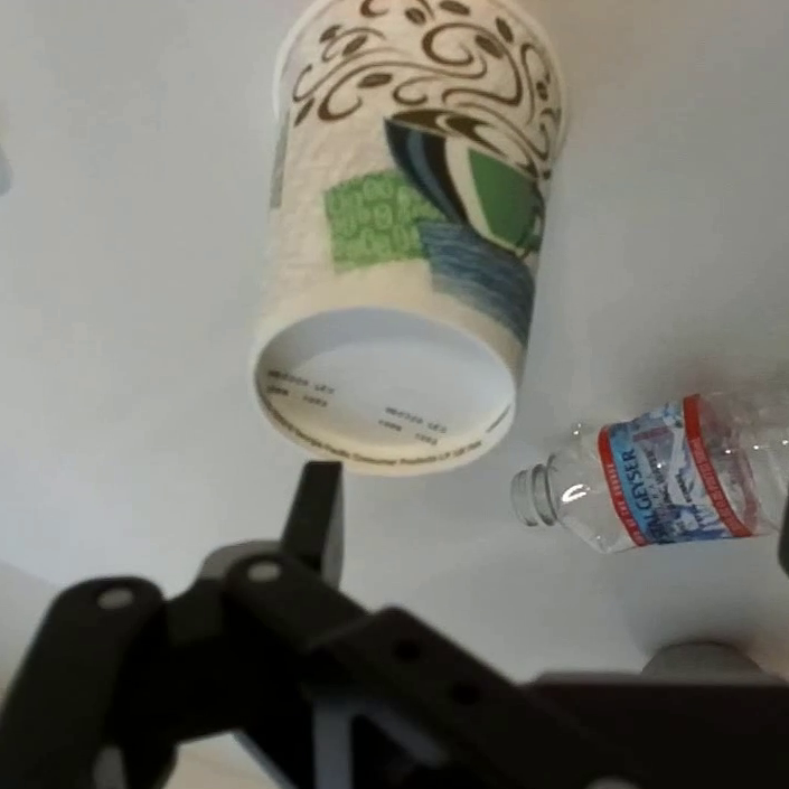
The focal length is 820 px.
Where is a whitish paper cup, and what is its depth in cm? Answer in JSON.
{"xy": [418, 80], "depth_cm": 19.3}
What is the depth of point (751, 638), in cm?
51.4
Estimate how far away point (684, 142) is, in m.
0.252
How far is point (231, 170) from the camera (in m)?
0.272
